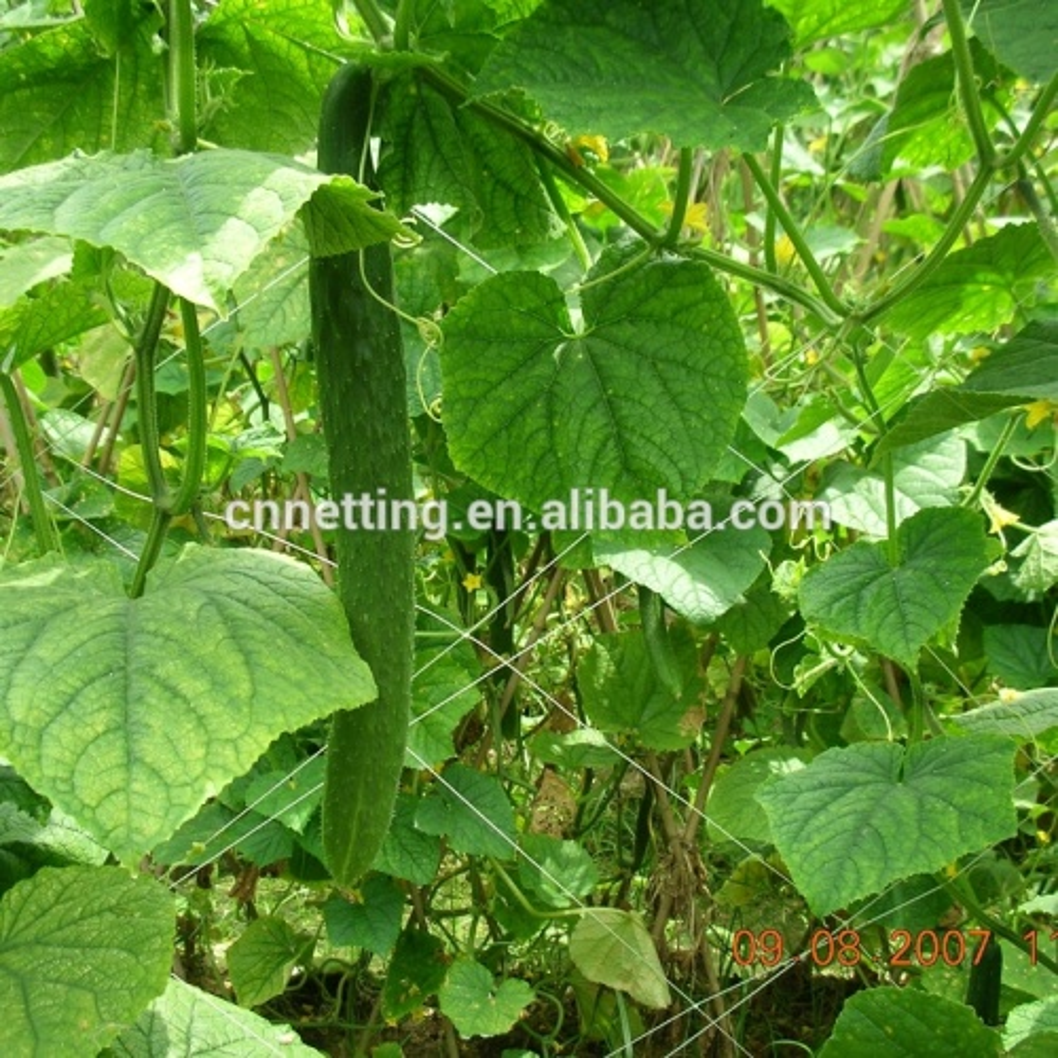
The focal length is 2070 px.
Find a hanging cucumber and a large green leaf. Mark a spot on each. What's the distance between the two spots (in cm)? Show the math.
Hanging cucumber: at (367, 470), depth: about 87.8 cm
Large green leaf: at (593, 384), depth: about 95.9 cm
Offset in the image plane: about 10.7 cm
Depth offset = 95.9 - 87.8 = 8.1 cm
Total distance = sqrt(offset in the image plane^2 + depth offset^2) = sqrt(10.7^2 + 8.1^2) = 13.4 cm
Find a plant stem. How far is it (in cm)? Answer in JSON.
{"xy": [618, 202], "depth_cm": 92.6}
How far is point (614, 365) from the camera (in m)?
0.957
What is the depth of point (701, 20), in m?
0.879
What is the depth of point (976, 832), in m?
1.038
